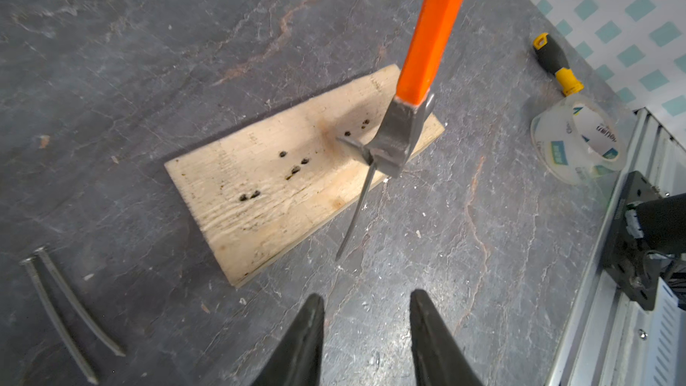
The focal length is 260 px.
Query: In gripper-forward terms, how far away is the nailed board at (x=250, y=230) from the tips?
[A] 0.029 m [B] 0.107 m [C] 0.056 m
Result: C
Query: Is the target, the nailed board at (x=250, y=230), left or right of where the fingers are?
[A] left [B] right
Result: A
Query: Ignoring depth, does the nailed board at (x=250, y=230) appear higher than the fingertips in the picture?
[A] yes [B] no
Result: A
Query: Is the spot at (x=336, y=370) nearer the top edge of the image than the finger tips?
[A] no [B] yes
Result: A
